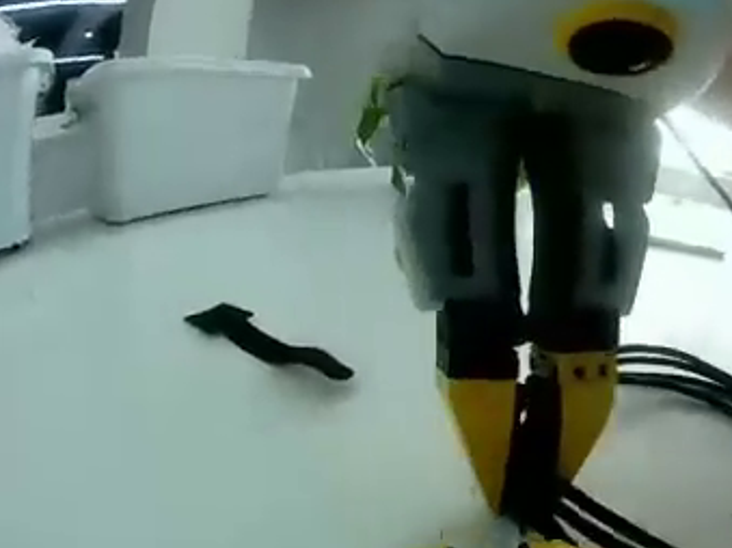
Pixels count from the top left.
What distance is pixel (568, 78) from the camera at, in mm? Somewhere near 101 millimetres.
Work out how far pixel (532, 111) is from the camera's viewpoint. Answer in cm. That's 12.4 centimetres.
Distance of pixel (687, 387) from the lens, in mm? Maybe 190 millimetres.
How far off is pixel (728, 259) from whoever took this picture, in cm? Roughly 50.6 centimetres from the viewpoint.
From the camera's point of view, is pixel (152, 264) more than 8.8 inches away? Yes
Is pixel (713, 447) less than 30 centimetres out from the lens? Yes
